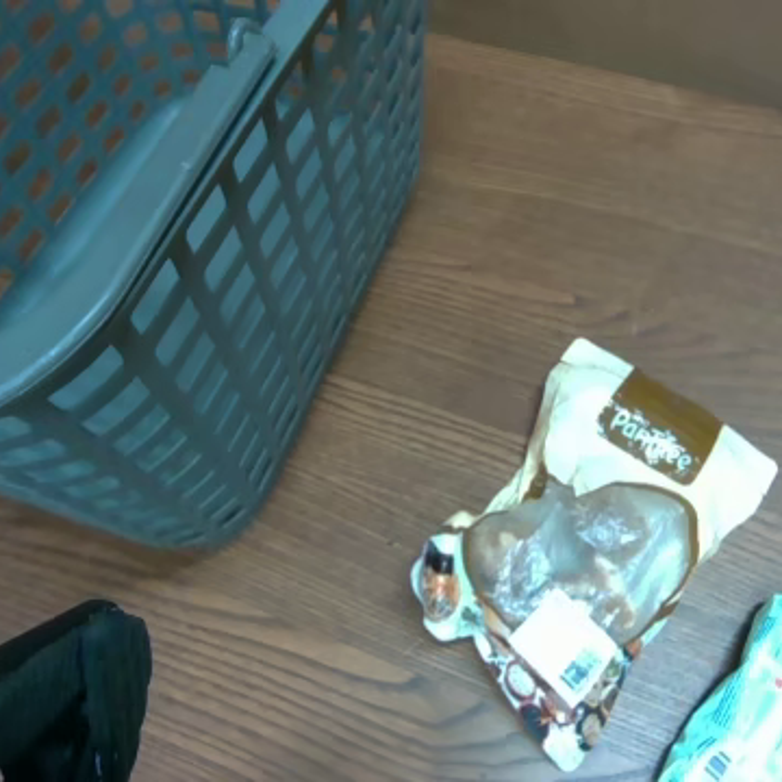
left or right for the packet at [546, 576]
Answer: Right
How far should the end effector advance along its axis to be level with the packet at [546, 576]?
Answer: 0.232 m
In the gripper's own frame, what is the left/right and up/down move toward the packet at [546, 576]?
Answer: 0.039 m right, 0.188 m down
